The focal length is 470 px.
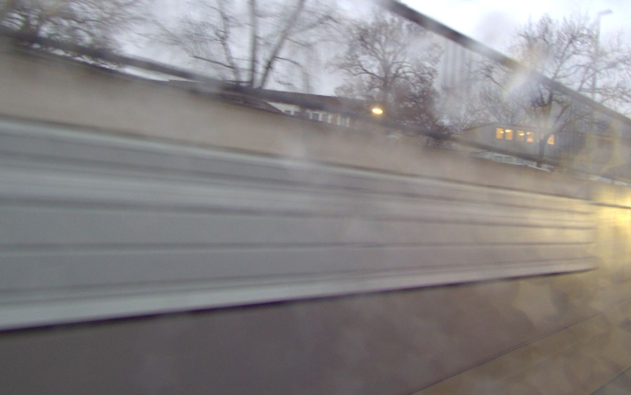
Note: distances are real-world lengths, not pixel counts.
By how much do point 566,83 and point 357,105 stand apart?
20271 mm

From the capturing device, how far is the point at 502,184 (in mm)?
22451

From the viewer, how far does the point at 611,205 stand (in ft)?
19.1

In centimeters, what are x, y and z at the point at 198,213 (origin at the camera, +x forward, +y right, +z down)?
(233, -58, 8)

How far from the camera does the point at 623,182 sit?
20.3 feet

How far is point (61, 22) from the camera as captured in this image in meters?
2.04

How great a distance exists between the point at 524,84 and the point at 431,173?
25.1 metres

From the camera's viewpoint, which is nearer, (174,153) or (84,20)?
(84,20)

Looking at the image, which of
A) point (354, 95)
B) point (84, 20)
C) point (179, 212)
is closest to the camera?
point (84, 20)

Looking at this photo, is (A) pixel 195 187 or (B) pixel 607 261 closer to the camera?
(A) pixel 195 187

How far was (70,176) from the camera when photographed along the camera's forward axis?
1.96 metres

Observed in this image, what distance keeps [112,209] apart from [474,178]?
21726 millimetres

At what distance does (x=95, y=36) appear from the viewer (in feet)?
6.69

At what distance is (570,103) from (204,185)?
41.7 metres

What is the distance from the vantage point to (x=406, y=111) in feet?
162

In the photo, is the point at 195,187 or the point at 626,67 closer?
the point at 195,187

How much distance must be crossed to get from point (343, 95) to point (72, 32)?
161 feet

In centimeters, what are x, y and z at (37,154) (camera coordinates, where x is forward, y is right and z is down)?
(186, -109, -16)

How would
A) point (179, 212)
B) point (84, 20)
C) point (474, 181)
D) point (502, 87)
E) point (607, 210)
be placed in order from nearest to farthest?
1. point (84, 20)
2. point (179, 212)
3. point (607, 210)
4. point (474, 181)
5. point (502, 87)

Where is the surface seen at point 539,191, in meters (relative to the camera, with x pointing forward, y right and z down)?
(23.67, 11.26, -0.33)

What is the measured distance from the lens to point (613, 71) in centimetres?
3699

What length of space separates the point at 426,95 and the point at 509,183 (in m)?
30.7

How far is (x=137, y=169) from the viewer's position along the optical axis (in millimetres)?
2117
